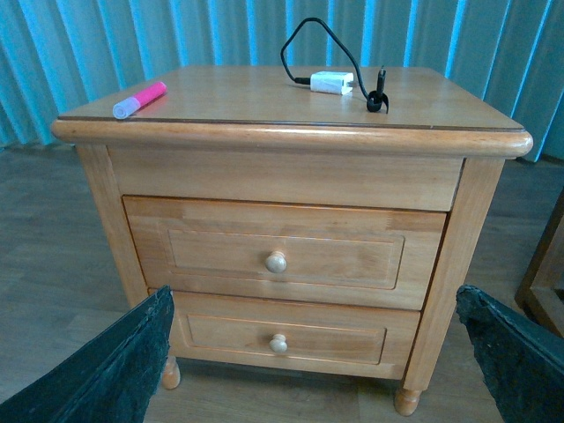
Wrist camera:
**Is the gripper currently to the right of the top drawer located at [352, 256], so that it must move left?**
No.

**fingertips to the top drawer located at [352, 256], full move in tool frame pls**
7.5 centimeters right / 18.2 centimeters down / 26.4 centimeters forward.

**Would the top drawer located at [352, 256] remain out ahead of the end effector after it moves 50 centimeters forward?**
No.

